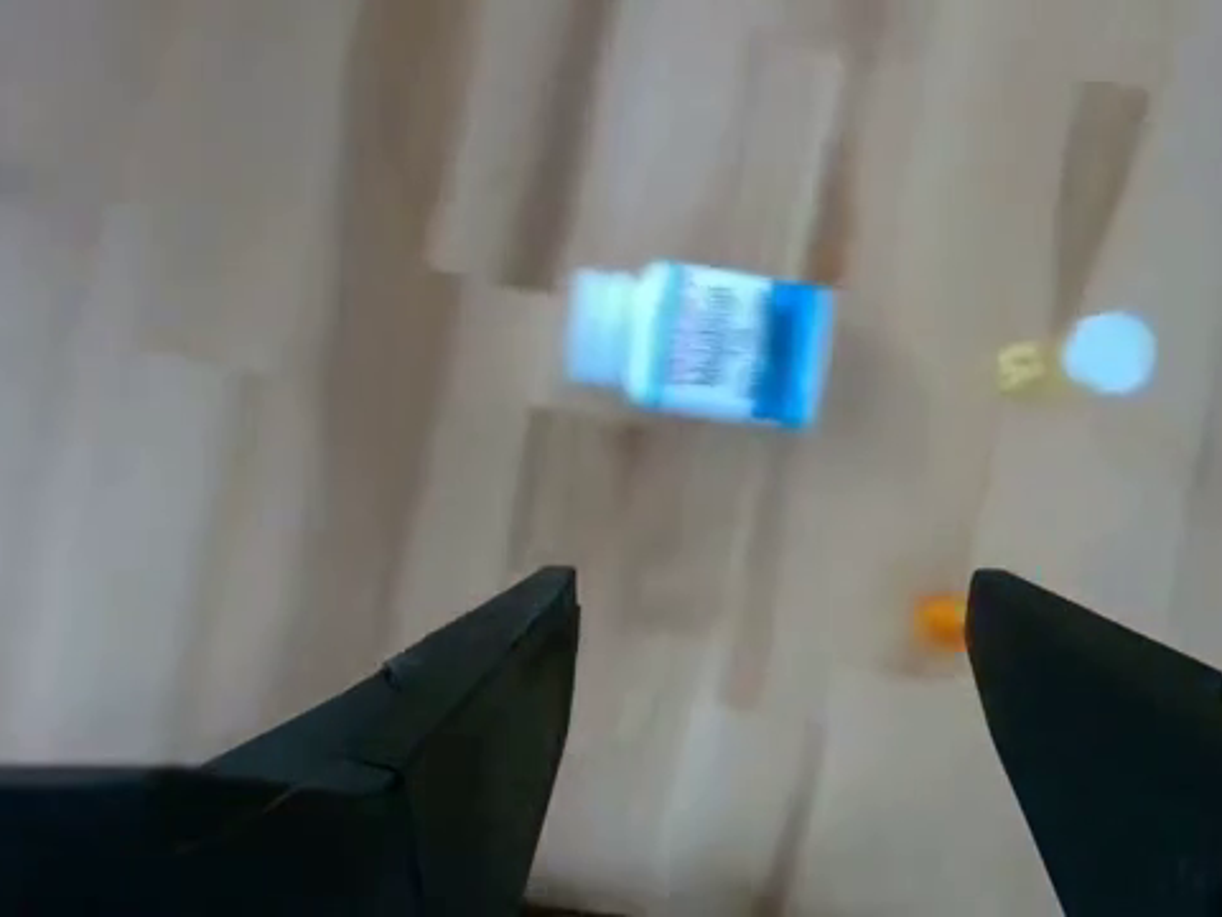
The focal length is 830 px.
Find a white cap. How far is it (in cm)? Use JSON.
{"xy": [1108, 352], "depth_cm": 26.3}
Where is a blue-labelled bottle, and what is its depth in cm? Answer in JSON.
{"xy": [701, 340], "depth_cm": 26.7}
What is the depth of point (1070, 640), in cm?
8.3
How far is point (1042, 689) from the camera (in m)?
0.087
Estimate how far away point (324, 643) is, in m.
0.288
